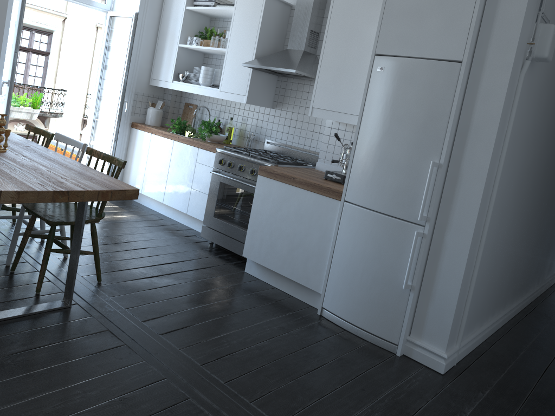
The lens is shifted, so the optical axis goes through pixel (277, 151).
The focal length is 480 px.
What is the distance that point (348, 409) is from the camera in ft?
7.45

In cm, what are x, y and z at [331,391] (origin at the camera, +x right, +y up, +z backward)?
(27, -121, -239)

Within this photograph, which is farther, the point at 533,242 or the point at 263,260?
the point at 533,242

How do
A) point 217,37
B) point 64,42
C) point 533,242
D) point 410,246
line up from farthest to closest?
point 64,42 > point 217,37 > point 533,242 > point 410,246

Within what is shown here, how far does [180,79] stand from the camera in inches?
204

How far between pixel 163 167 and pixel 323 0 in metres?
2.34

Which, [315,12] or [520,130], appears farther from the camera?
[315,12]

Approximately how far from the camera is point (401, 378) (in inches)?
105

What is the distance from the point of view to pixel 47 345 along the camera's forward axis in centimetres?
231

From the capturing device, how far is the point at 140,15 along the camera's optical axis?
522 centimetres

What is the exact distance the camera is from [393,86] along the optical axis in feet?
9.88

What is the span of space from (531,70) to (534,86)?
17cm

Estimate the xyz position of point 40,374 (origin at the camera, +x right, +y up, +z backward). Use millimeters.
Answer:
(-1037, -976, -2088)

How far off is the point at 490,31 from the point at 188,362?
245 centimetres

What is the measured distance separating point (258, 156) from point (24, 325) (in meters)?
2.15

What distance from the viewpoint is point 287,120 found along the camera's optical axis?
4.65 m

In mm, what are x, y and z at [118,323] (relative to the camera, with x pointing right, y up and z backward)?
(-881, -952, -2642)

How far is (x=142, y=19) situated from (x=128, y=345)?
380 cm

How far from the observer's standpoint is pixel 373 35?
11.5ft

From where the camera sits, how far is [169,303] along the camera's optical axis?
303 cm

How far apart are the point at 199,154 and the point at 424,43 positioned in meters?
2.51

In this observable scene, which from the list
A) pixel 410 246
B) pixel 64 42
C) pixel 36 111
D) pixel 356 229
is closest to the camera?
pixel 410 246
